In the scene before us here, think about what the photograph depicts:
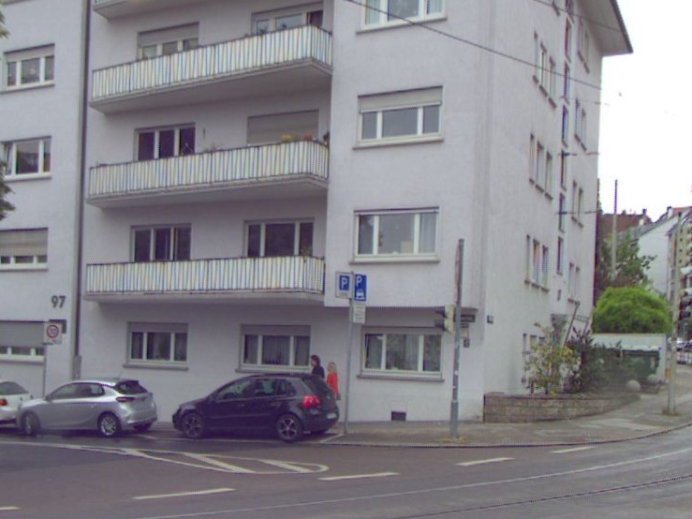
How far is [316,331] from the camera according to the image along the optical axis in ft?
81.5

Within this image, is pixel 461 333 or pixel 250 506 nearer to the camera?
pixel 250 506

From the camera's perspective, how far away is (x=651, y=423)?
21811 millimetres

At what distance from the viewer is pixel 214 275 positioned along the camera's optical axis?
24543 millimetres

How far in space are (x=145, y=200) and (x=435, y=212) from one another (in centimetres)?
905

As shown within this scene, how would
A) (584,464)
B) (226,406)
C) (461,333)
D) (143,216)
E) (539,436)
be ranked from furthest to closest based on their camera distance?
(143,216)
(461,333)
(226,406)
(539,436)
(584,464)

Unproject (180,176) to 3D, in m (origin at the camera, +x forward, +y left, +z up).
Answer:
(25.40, 4.61, 2.21)

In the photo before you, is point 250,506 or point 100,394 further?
point 100,394

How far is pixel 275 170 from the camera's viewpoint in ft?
78.2

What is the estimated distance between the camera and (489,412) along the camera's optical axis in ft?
75.8

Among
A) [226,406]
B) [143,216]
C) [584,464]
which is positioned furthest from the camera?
[143,216]

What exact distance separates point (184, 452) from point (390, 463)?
11.8ft

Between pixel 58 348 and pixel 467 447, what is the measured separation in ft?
50.7

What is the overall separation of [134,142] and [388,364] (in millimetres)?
10237

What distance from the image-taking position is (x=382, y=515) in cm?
921

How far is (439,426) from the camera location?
812 inches

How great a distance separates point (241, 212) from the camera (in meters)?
26.1

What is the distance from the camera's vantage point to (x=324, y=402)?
70.1 feet

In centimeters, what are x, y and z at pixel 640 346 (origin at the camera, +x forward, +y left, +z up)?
(3692, -1088, -321)

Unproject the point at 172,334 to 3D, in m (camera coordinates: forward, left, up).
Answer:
(27.05, 5.15, -2.12)

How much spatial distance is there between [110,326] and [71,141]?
5680mm

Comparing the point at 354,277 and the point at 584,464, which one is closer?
the point at 584,464

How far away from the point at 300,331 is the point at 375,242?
3.50 meters
